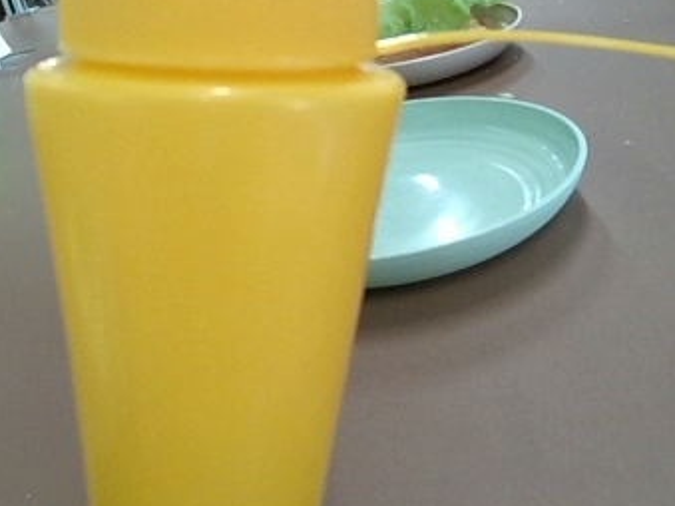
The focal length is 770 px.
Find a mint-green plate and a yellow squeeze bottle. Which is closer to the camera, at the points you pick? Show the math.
Mint-green plate: pixel (484, 168), depth ~ 41.6 cm
Yellow squeeze bottle: pixel (214, 118), depth ~ 7.4 cm
Comparison: 7.4 < 41.6
Closer: yellow squeeze bottle
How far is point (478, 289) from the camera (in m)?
0.32
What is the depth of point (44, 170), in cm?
8.3
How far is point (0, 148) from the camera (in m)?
0.70
